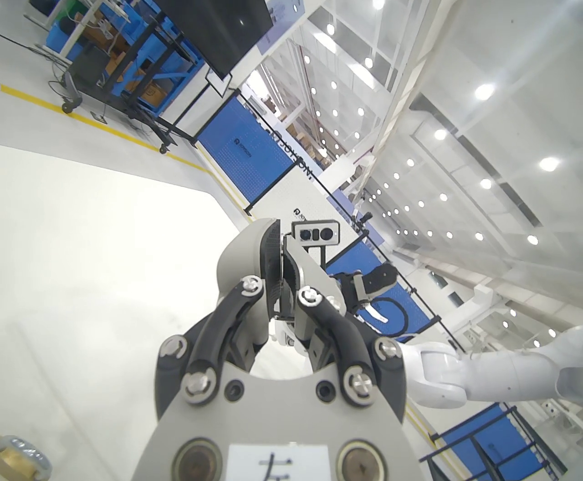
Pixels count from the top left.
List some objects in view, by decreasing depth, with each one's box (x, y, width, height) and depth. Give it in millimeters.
1. blue barrier panel: [199, 97, 93, 105], 3193 mm
2. cardboard box: [106, 53, 61, 54], 2477 mm
3. cardboard box: [75, 11, 54, 41], 2079 mm
4. blue plastic bin: [100, 3, 45, 41], 2046 mm
5. black monitor: [156, 0, 117, 80], 1891 mm

